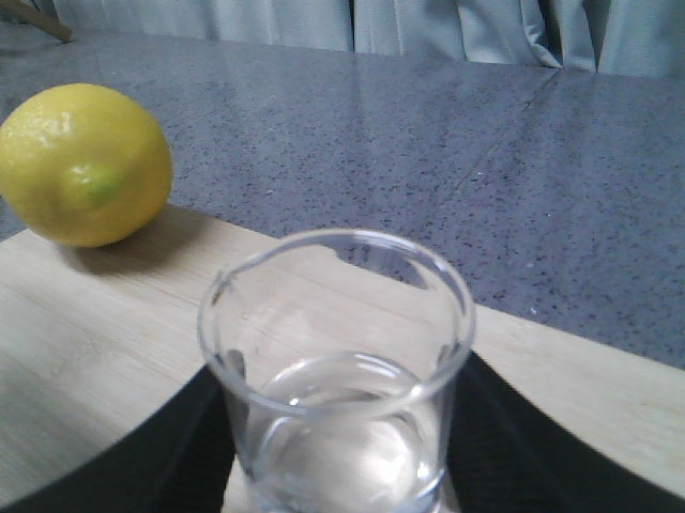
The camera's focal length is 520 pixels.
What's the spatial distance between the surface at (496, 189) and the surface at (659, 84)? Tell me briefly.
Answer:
About 20.7 centimetres.
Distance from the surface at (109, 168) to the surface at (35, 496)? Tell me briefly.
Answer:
That's roughly 14.3 centimetres.
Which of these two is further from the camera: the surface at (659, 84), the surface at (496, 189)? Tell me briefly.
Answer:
the surface at (659, 84)
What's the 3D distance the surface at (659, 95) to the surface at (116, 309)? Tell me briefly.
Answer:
About 37.9 centimetres, straight-line.
